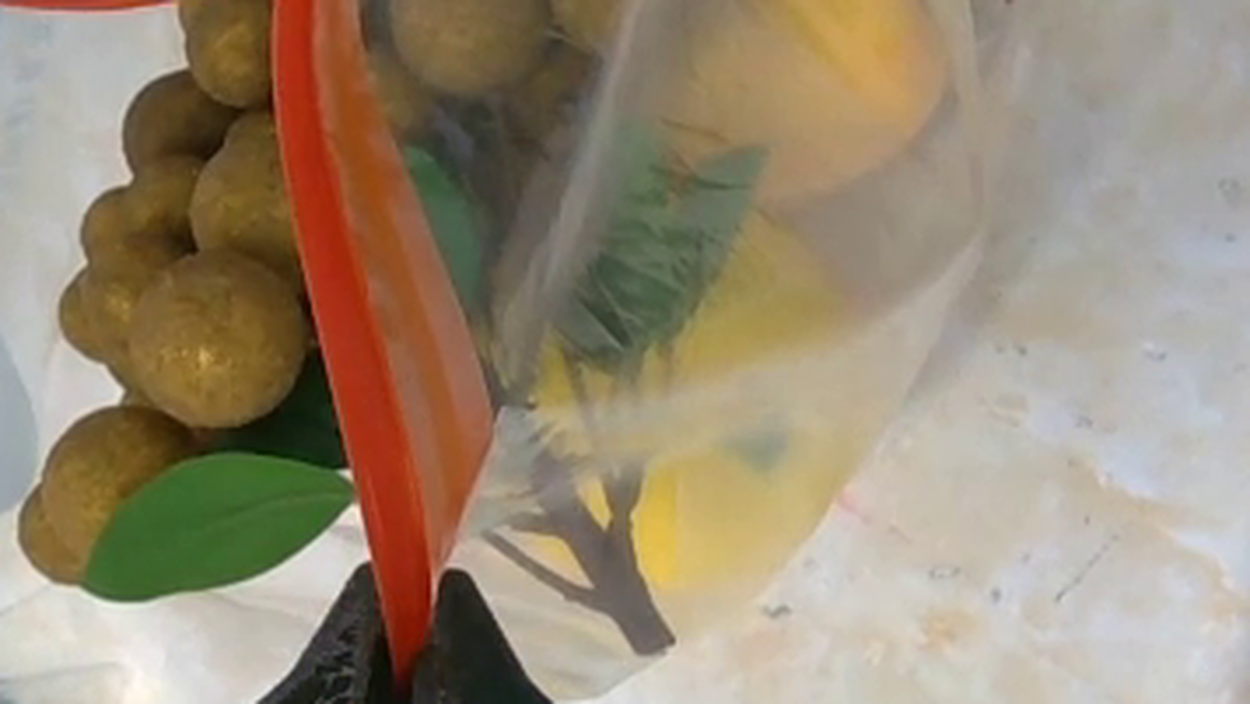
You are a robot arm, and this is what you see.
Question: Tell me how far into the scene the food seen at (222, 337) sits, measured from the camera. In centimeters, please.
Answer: 20.9 cm.

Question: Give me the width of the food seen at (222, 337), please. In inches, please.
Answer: 1.1 in.

